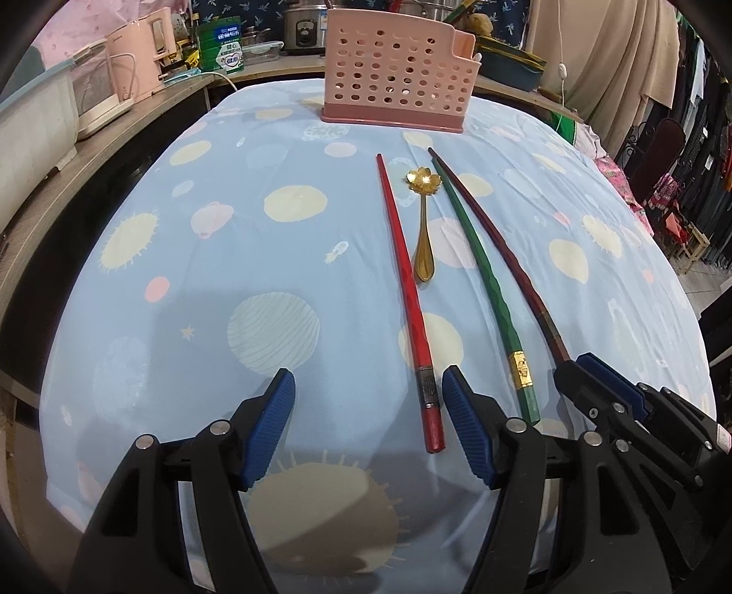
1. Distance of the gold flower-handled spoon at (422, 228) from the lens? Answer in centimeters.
about 18.7 cm
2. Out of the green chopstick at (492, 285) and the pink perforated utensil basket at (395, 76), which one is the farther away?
the pink perforated utensil basket
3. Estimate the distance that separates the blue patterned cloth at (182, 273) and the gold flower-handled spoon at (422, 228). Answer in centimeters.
about 16.3 cm
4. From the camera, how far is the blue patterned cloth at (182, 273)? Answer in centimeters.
about 15.1 cm
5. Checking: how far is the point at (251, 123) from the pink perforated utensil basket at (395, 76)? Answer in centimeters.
about 18.0 cm
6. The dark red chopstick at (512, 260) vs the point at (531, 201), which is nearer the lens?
the dark red chopstick at (512, 260)
